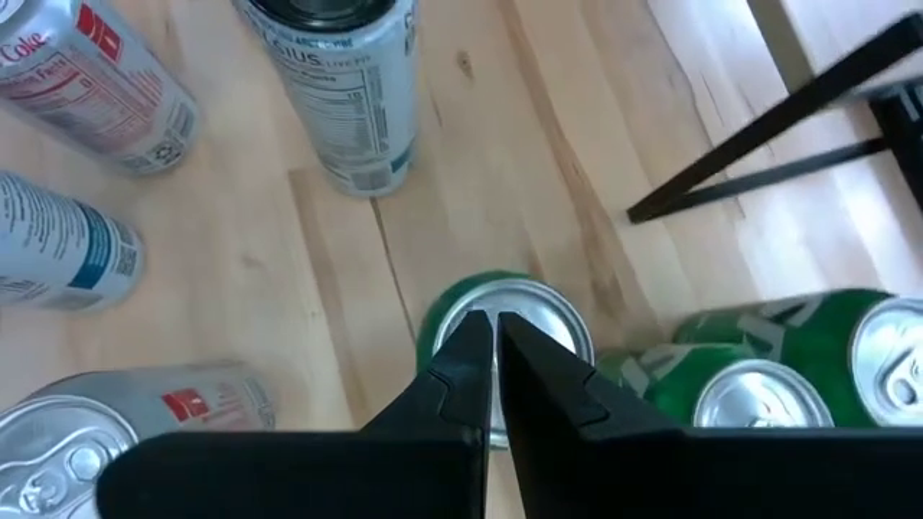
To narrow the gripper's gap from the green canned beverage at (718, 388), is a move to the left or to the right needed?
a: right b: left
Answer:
a
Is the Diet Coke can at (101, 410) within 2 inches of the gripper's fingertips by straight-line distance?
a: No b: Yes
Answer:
a
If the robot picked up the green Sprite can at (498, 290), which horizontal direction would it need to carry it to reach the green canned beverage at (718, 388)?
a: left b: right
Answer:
b
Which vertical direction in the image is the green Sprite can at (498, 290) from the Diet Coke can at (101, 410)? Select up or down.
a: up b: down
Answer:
a
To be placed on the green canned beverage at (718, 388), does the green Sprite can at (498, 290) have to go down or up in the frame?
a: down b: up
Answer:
a
